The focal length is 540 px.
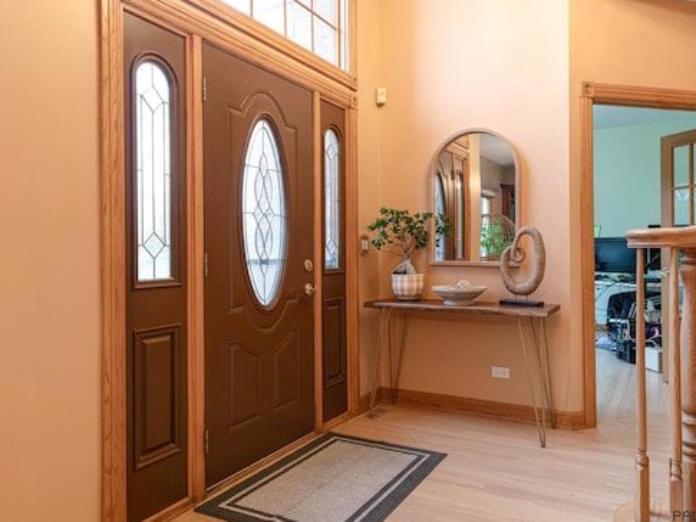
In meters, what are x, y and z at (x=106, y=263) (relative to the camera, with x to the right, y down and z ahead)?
(-0.91, 0.01, 2.04)

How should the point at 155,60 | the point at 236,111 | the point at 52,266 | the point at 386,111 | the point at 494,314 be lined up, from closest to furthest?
the point at 52,266 → the point at 155,60 → the point at 236,111 → the point at 494,314 → the point at 386,111

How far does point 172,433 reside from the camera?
7.71 ft

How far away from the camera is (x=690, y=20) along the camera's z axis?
3.57m

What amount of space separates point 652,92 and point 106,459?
379 centimetres

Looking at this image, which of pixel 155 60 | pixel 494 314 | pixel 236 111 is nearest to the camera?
pixel 155 60

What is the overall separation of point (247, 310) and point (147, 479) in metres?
0.92

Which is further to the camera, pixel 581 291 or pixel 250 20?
pixel 581 291

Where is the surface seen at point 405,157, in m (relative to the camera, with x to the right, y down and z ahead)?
(0.43, -0.78, 4.00)

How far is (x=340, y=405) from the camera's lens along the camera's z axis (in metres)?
3.62

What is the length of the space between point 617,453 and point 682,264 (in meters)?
1.80

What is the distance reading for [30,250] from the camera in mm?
1819

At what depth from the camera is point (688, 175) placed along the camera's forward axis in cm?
437

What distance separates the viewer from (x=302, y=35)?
10.9 feet

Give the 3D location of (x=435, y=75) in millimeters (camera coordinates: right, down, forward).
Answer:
(635, -1349, 3875)

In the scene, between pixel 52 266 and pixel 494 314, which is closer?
pixel 52 266

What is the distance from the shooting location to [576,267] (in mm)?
3451

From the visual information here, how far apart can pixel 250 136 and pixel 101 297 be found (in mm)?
1197

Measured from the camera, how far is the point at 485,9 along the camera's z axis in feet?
12.1

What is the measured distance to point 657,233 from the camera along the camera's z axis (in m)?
1.66

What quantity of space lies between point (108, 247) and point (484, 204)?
8.39 feet

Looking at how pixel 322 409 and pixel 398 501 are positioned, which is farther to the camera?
pixel 322 409

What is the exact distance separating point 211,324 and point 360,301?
1.42 meters
